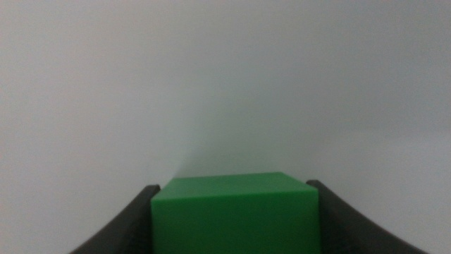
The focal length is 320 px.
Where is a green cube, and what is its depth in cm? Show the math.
Pixel: (238, 214)
Endpoints: (151, 213), (318, 213)
Size in the image = 318 − 151 = 167 px
Actual size ≈ 5.2 cm
Depth = focal length × actual size ÷ size in the image = 320 × 5.2 ÷ 167 = 10.0 cm
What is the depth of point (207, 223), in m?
0.099
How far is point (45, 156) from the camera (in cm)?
14.5
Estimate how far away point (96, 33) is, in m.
0.149
